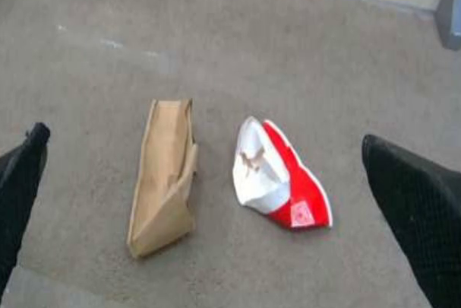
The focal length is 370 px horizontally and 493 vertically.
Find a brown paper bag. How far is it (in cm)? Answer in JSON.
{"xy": [161, 218], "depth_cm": 42.9}
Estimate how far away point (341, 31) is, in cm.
84.5
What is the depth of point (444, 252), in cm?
8.5
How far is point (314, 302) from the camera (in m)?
0.430
